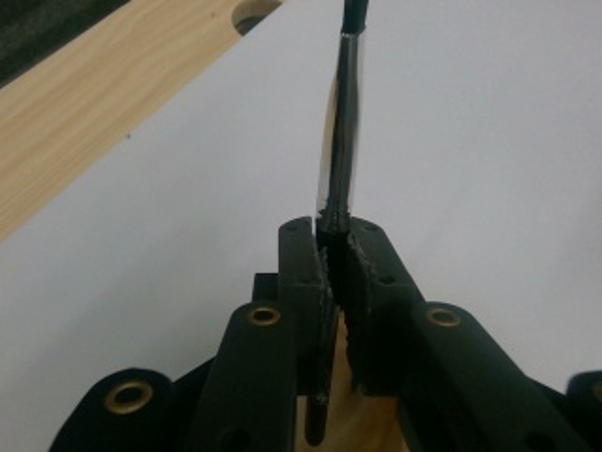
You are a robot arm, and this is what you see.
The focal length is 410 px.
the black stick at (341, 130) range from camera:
9.1 centimetres
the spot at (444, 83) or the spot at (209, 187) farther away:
The spot at (444, 83)
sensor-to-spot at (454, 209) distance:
25.1 centimetres
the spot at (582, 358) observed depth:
22.7 centimetres
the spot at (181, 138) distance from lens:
24.4 centimetres
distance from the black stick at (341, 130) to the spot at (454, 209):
18.1 centimetres
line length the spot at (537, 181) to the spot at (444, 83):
9.1 centimetres
